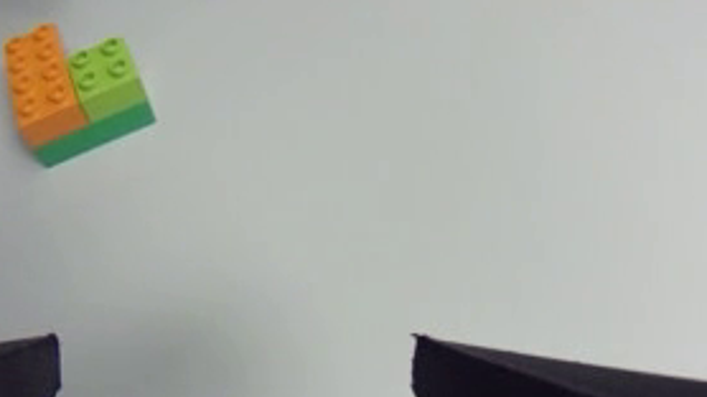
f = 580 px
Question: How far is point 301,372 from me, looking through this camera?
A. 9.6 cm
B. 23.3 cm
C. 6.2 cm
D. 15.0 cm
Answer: B. 23.3 cm

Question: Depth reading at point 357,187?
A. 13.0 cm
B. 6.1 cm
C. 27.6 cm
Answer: C. 27.6 cm

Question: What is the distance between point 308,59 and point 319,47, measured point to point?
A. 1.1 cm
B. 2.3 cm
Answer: A. 1.1 cm

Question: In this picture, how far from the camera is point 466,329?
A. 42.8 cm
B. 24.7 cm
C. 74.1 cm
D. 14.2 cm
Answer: B. 24.7 cm

